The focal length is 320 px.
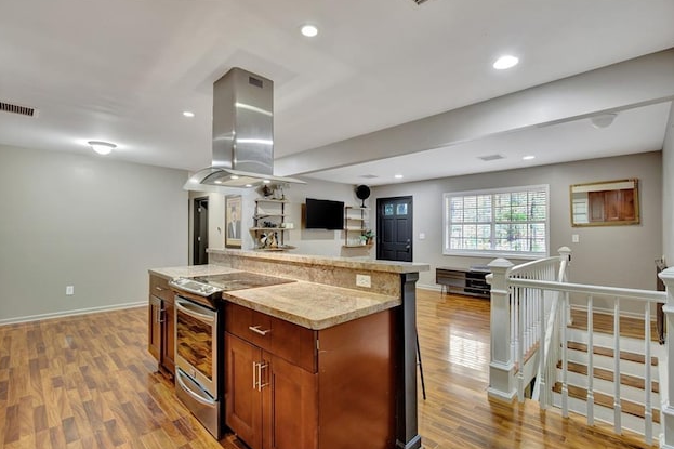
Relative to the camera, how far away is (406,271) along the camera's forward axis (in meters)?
1.90

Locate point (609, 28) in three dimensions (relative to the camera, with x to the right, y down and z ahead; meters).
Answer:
(1.57, -1.13, 1.87)

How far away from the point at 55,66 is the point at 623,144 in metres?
6.14

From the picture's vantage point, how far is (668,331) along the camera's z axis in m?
1.84

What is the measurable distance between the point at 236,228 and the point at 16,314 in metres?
3.26

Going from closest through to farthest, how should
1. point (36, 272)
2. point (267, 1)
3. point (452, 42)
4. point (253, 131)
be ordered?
point (267, 1) < point (452, 42) < point (253, 131) < point (36, 272)

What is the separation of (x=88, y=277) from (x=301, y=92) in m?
4.62

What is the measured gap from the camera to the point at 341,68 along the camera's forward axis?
2.36m

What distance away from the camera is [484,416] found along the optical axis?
7.54ft

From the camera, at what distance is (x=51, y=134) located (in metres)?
3.90

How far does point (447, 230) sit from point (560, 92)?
464cm

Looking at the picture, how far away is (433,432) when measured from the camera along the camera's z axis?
2.12 metres

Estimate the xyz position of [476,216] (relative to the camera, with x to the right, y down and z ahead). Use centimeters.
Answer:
(283, -16, 658)

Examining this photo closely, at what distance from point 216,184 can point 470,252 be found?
5.43 m

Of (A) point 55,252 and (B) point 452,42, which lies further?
(A) point 55,252

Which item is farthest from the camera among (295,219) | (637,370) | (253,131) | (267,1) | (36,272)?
(295,219)

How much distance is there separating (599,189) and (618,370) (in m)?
4.04

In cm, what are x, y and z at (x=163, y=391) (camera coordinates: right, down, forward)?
(-142, 136, 263)

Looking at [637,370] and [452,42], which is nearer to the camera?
[452,42]

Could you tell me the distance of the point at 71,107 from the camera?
10.0 feet

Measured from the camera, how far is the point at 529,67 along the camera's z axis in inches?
90.8

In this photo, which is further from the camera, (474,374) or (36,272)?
(36,272)

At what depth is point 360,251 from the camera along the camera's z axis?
8155 millimetres
